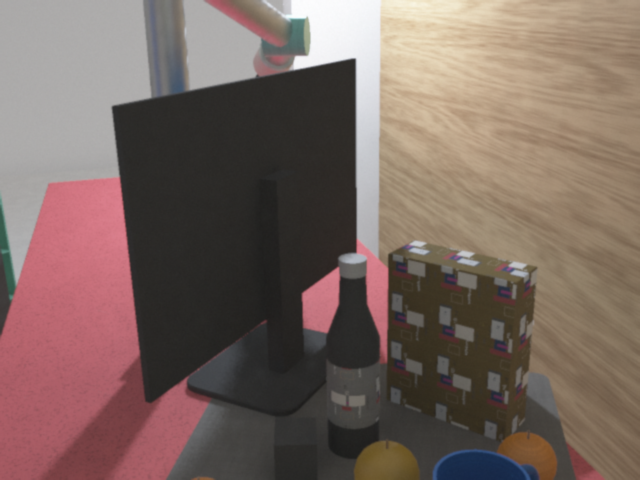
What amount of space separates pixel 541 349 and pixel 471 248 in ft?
1.125

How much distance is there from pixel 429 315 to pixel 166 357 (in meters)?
0.306

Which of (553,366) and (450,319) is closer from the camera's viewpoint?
(450,319)

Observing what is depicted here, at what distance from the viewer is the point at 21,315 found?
1193mm

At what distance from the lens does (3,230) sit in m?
2.353

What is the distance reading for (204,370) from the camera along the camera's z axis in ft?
3.236

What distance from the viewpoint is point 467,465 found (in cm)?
67.5

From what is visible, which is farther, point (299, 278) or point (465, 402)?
point (299, 278)

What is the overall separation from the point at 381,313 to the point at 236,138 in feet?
1.492

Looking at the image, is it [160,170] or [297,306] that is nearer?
[160,170]

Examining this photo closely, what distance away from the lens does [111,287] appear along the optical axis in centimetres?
130.0

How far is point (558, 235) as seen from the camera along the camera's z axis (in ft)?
4.520

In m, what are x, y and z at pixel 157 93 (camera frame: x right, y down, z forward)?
(-0.226, -0.204, 0.997)

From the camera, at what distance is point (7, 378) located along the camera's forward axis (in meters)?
0.997

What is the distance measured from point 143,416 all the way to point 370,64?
5.688ft

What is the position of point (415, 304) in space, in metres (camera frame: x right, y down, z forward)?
(0.114, 0.077, 0.855)

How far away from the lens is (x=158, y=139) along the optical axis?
72.2 centimetres
